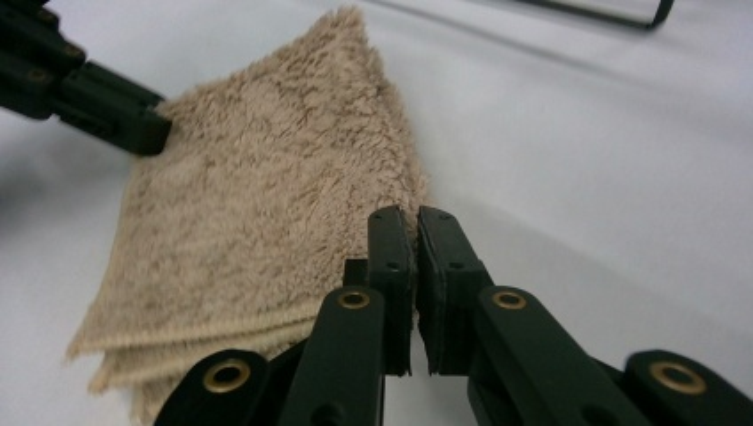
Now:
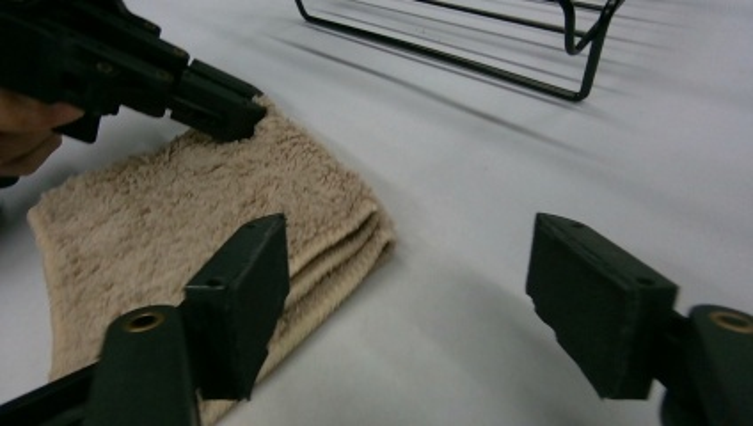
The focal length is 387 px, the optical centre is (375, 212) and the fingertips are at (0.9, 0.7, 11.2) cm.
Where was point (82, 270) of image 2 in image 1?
[143, 205]
